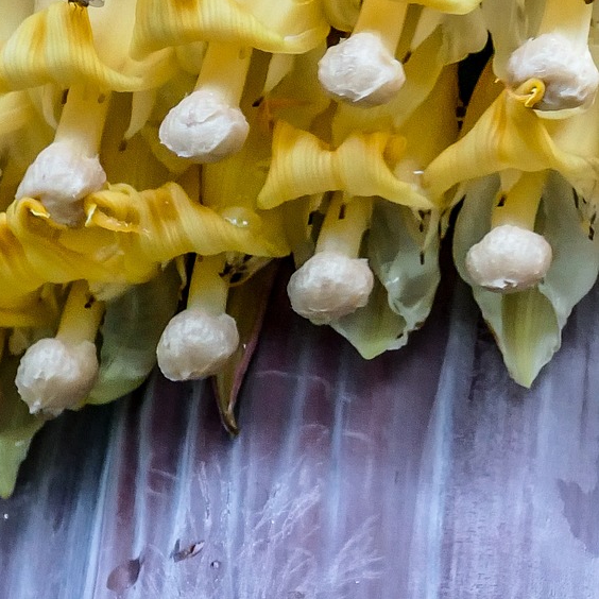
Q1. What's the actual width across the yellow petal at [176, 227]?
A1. 1.3 centimetres

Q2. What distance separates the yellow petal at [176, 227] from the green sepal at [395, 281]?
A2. 3.3 centimetres

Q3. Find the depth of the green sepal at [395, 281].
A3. 31.3 centimetres

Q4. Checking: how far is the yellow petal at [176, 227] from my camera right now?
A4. 30.8 centimetres

